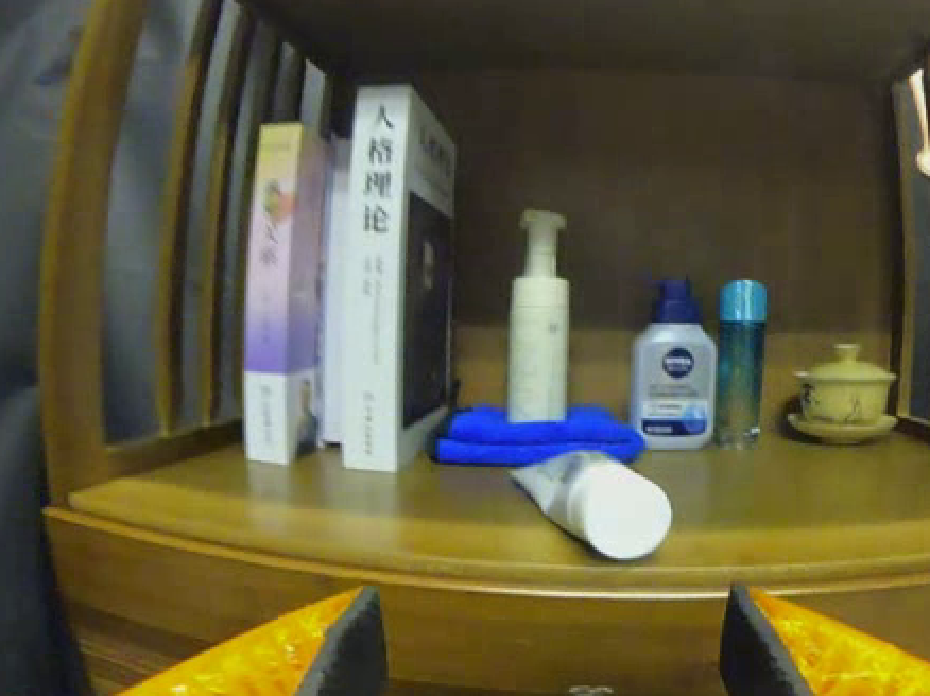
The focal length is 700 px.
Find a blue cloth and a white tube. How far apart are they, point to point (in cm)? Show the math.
Blue cloth: at (489, 442), depth ~ 42.8 cm
White tube: at (601, 501), depth ~ 25.8 cm
Difference in the image plane ~ 6.2 cm
Depth difference = 42.8 - 25.8 = 17.0 cm
Straight-line distance = sqrt(difference in the image plane**2 + depth difference**2) = sqrt(6.2**2 + 17.0**2) = 18.1 cm
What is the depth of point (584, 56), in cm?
57.6
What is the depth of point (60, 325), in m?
0.273
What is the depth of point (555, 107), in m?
0.613
